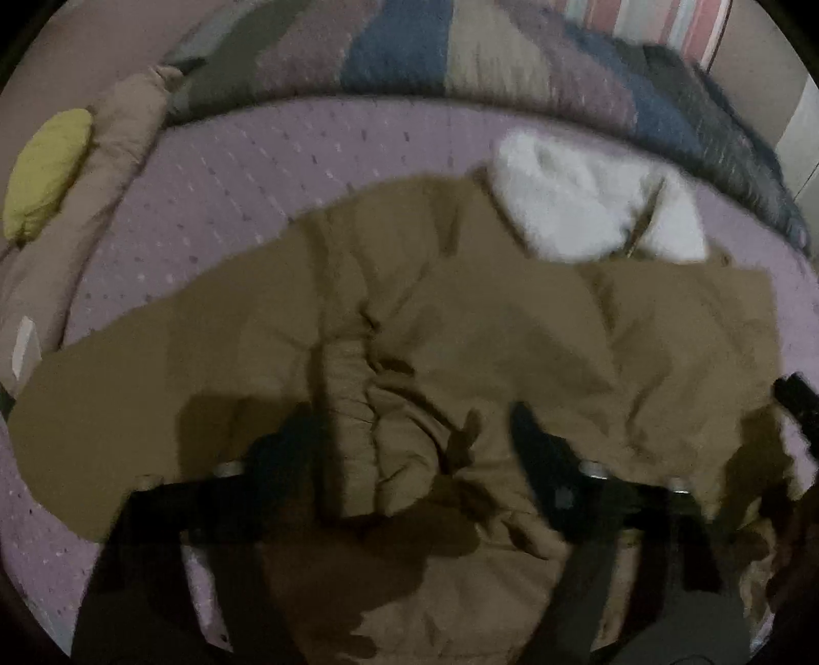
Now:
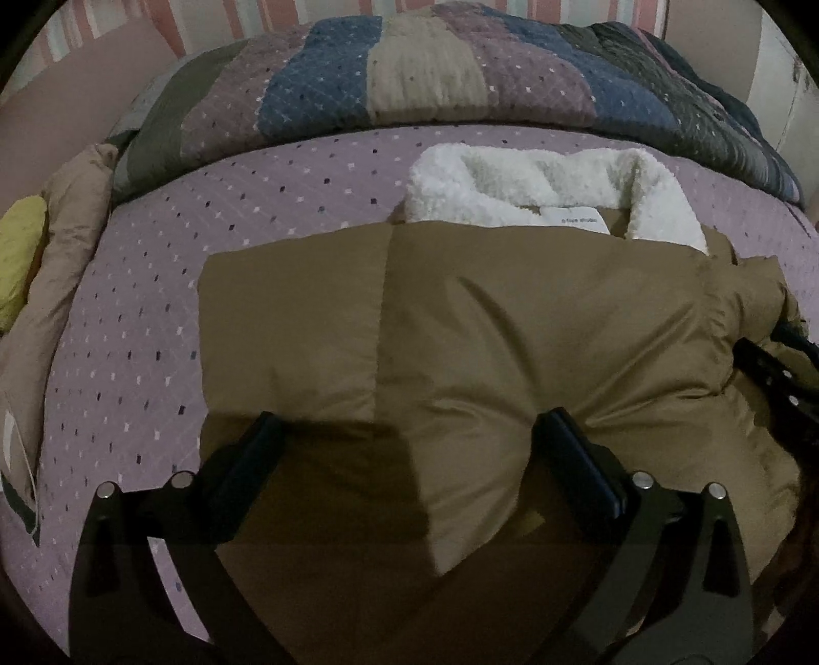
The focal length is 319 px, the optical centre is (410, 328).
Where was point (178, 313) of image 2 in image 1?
[257, 228]
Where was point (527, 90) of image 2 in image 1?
[583, 98]
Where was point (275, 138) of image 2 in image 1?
[351, 90]
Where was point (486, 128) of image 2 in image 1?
[542, 121]
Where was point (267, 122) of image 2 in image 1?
[349, 75]
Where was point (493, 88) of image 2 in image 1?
[554, 90]
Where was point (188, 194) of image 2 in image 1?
[260, 126]
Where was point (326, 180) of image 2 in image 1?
[405, 137]
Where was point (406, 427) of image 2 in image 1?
[523, 310]
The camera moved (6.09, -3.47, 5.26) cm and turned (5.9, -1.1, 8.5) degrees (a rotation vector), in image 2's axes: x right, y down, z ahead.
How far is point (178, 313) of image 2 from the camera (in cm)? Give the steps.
Same point in image 1: (257, 228)
Lens distortion: too large to triangulate
Estimated depth ≈ 24.7 cm
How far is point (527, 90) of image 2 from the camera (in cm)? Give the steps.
Same point in image 1: (583, 98)
Lens distortion: too large to triangulate
Estimated depth ≈ 30.5 cm
